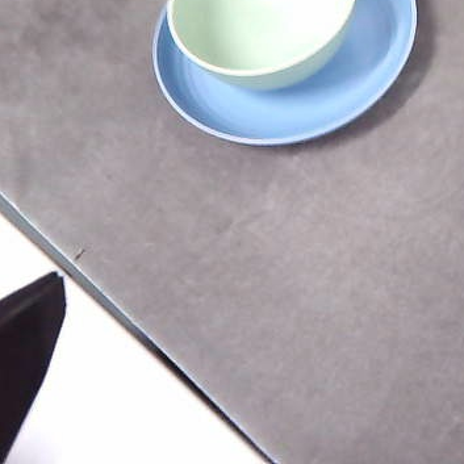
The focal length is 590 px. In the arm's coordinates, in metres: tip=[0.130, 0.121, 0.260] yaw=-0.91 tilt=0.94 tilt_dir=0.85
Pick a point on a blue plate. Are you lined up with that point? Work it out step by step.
Blue plate: pixel (302, 112)
Going straight down, the gripper lands at: (390, 425)
Offset right in the picture ≈ -0.042 m
Offset up in the picture ≈ 0.201 m
Picture right, in the arm's axes = (cos(yaw), sin(yaw)) = (cos(-0.91), sin(-0.91)) = (0.614, -0.790)
Picture up, in the arm's axes = (-sin(yaw), cos(yaw)) = (0.790, 0.614)
Move = offset right × picture right + offset up × picture up = -0.042 × (0.614, -0.790) + 0.201 × (0.790, 0.614) = (0.133, 0.157) m
Goal = tip + move = (0.130, 0.121) + (0.133, 0.157) = (0.263, 0.278) m
Length of the move = √(0.133² + 0.157²) = 0.206 m
Lined up (within 0.02 m)? 0.206 ≥ 0.02, so no
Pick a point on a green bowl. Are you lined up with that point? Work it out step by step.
Green bowl: pixel (262, 0)
Going straight down, the gripper lands at: (390, 425)
Offset right in the picture ≈ -0.070 m
Offset up in the picture ≈ 0.300 m
Picture right, in the arm's axes = (cos(yaw), sin(yaw)) = (cos(-0.91), sin(-0.91)) = (0.614, -0.790)
Picture up, in the arm's axes = (-sin(yaw), cos(yaw)) = (0.790, 0.614)
Move = offset right × picture right + offset up × picture up = -0.070 × (0.614, -0.790) + 0.300 × (0.790, 0.614) = (0.194, 0.240) m
Goal = tip + move = (0.130, 0.121) + (0.194, 0.240) = (0.324, 0.361) m
Length of the move = √(0.194² + 0.240²) = 0.309 m
Lined up (within 0.02 m)? 0.309 ≥ 0.02, so no
